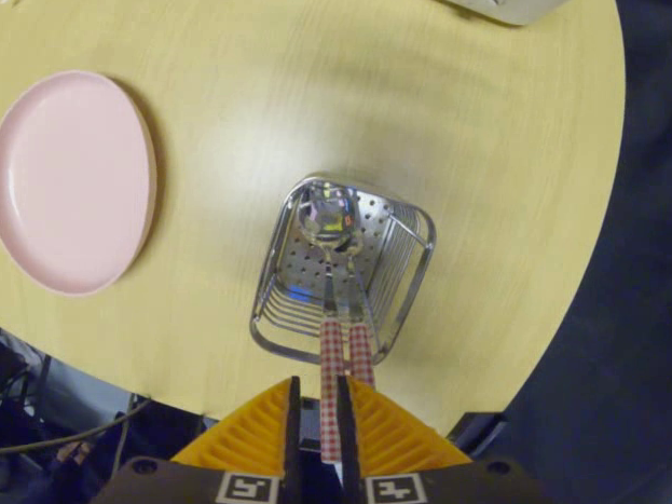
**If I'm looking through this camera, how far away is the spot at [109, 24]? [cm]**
19.5 centimetres

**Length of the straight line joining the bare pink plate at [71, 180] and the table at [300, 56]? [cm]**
22.8 centimetres

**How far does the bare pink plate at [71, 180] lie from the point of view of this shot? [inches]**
9.1 inches

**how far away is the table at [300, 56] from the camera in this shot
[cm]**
22.0 centimetres

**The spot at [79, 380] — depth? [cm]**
87.6 centimetres

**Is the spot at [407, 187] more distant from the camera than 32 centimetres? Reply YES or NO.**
NO

